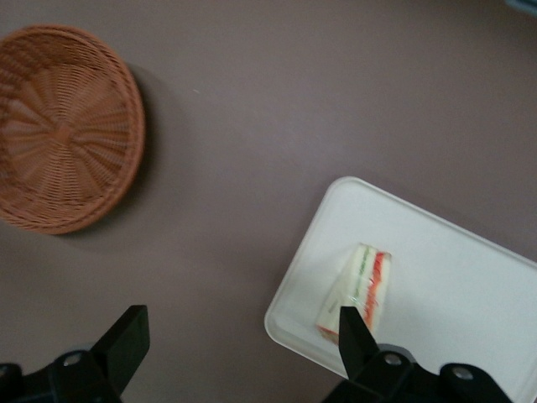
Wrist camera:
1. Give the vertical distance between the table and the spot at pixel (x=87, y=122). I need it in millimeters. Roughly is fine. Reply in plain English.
Its height is 16 millimetres.
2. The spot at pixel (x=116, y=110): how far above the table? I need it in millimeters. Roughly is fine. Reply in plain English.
Its height is 17 millimetres.
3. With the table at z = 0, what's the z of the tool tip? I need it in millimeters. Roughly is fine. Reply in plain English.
I'd estimate 315 millimetres.
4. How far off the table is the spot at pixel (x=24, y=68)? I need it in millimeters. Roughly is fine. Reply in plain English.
It's 25 millimetres up.
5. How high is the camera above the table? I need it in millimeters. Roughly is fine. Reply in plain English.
The camera is at 475 millimetres.
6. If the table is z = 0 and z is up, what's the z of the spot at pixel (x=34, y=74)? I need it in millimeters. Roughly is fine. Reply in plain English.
It's 15 millimetres up.
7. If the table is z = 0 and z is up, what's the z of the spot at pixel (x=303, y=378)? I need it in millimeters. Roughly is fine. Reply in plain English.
It's 0 millimetres up.
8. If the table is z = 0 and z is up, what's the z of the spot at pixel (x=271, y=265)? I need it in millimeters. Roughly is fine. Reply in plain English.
It's 0 millimetres up.
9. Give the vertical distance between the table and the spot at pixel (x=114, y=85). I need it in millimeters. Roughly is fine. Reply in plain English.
It's 17 millimetres up.
